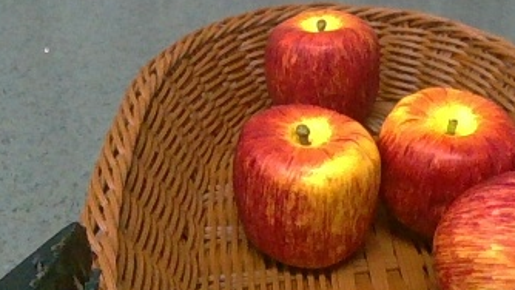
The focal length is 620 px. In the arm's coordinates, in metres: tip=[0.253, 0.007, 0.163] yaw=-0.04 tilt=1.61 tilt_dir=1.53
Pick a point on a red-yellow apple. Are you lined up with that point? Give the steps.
Red-yellow apple: at (307, 164)
Where the gripper would land, going straight down: below the image
Gap right in the image ≈ 0.006 m
Gap up in the image ≈ 0.139 m
Image right, in the arm's axes = (cos(yaw), sin(yaw)) = (cos(-0.04), sin(-0.04)) = (0.999, -0.040)
Image up, in the arm's axes = (-sin(yaw), cos(yaw)) = (0.040, 0.999)
Move = gap right × image right + gap up × image up = 0.006 × (0.999, -0.040) + 0.139 × (0.040, 0.999) = (0.012, 0.139) m
Goal = tip + move = (0.253, 0.007) + (0.012, 0.139) = (0.265, 0.146) m
Length of the move = √(0.012² + 0.139²) = 0.140 m
Lined up (within 0.02 m)? 0.140 ≥ 0.02, so no
